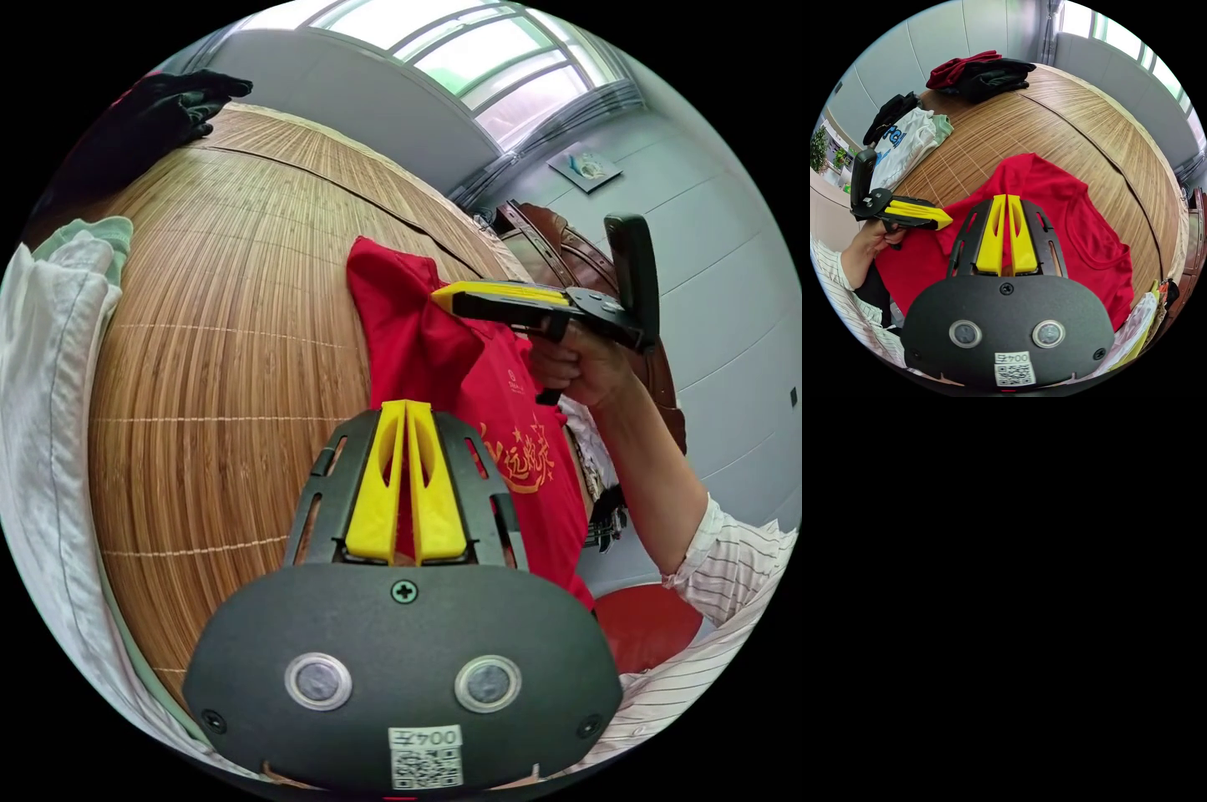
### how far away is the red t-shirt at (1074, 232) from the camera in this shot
20.9cm.

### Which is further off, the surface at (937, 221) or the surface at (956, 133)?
The surface at (956, 133).

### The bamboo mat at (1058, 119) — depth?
30.2cm.

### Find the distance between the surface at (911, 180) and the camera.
24.5cm.

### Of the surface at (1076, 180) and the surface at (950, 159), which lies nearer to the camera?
The surface at (1076, 180).

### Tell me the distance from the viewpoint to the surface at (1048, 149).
26.6cm.

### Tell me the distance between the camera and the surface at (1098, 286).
17.4cm.

